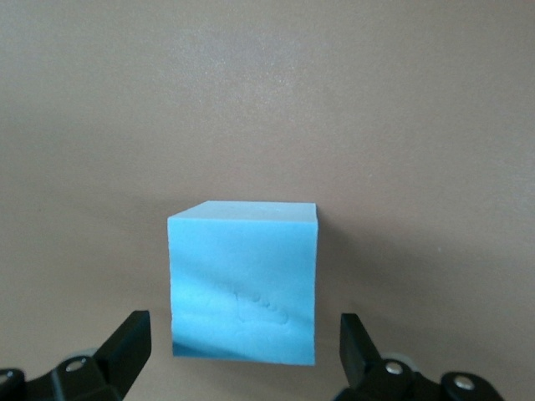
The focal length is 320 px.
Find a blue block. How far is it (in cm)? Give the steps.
Location: (242, 256)
Edge pixels: (171, 280), (313, 284)
Apparent size = √((313 − 171)² + (284 − 280)²) = 142 px
Physical size ≈ 5.6 cm
Distance from the camera = focal length × physical size ÷ apparent size = 320 × 5.6 ÷ 142 = 12.6 cm
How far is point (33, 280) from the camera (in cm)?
20.5
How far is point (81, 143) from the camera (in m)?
0.193
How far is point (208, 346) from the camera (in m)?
0.129
